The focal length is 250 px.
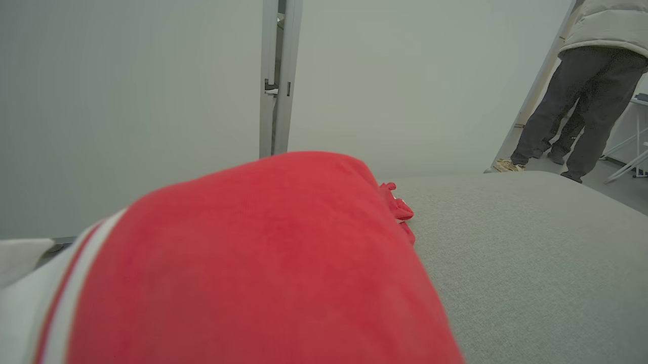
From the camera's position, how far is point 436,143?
873 millimetres

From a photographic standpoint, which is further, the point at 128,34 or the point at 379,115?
the point at 379,115

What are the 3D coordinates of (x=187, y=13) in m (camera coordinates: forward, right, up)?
(0.469, -0.263, 0.328)

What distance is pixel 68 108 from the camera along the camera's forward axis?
0.47m

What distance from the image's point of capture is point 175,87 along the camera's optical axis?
52.7 cm

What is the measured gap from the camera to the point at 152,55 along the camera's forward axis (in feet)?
1.58

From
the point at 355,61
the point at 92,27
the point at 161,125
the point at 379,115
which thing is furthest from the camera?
the point at 379,115

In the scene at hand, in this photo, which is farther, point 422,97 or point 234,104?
point 422,97

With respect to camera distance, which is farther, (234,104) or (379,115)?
(379,115)

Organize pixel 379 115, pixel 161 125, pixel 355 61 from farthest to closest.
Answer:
pixel 379 115 > pixel 355 61 > pixel 161 125

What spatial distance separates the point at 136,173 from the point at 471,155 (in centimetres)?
110.6

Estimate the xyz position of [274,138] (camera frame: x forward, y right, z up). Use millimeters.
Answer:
(677, -132, 118)

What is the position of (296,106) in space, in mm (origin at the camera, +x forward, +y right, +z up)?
(651, -68, 197)

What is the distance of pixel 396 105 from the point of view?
29.30 inches

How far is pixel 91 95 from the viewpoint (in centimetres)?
47.5

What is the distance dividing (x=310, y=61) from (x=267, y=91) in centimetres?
12.9

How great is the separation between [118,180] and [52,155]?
0.13 meters

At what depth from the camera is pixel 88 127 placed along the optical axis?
0.50 meters

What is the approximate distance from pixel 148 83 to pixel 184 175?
222 millimetres

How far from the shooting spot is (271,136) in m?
0.67

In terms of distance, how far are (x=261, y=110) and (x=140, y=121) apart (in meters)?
0.26

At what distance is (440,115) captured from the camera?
0.82 m

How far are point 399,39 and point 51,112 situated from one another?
2.592 feet
